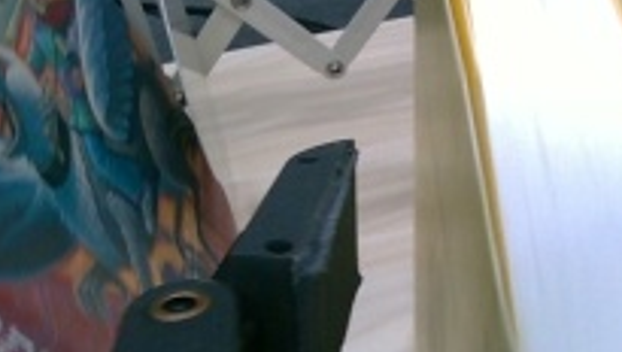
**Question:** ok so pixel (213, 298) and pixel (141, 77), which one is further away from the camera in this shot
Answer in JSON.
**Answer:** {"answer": "pixel (141, 77)"}

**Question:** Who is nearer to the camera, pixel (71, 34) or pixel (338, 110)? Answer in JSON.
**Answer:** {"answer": "pixel (71, 34)"}

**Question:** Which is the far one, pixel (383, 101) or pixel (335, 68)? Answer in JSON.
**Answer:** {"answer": "pixel (383, 101)"}

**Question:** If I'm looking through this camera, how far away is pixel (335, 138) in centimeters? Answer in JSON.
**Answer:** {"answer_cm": 38.1}

